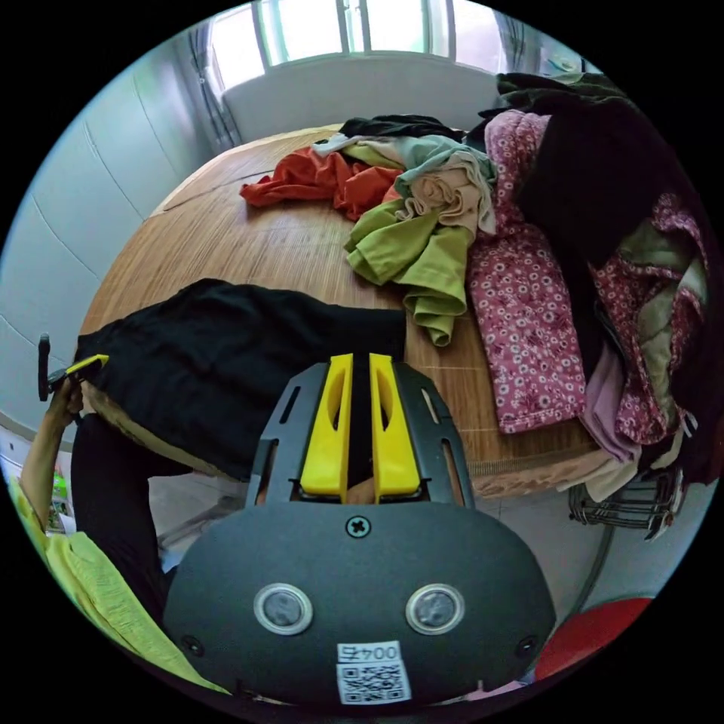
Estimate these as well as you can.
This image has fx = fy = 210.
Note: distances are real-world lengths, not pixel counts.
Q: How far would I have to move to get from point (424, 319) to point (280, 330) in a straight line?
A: 25cm
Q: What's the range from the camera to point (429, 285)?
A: 33cm
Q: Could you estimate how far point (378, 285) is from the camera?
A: 41cm
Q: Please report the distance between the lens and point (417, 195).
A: 35cm
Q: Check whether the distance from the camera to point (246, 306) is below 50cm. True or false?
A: true
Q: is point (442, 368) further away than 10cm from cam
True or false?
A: true
